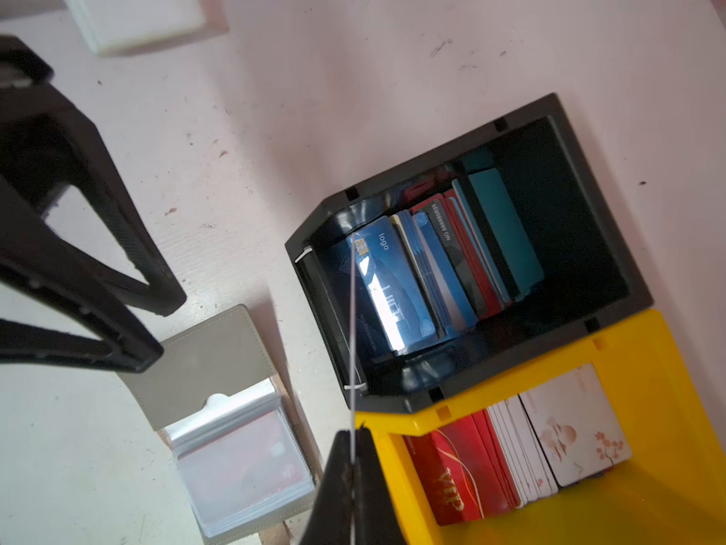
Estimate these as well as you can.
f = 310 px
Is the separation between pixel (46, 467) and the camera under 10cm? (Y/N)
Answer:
N.
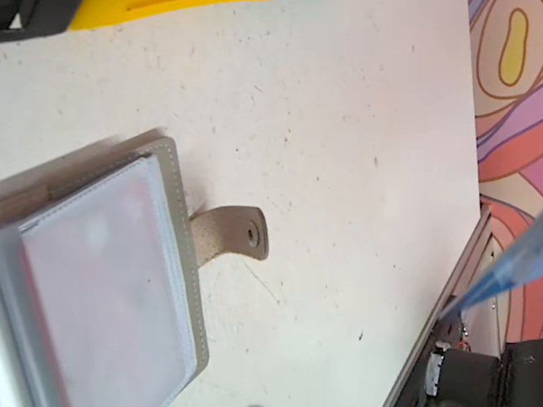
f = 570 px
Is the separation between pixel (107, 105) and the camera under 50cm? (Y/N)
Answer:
Y.
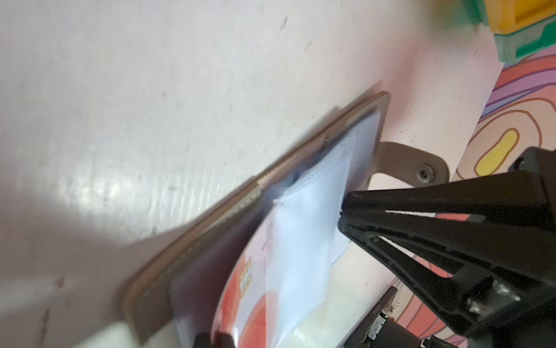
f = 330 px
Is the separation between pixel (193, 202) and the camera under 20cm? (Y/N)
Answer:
Y.
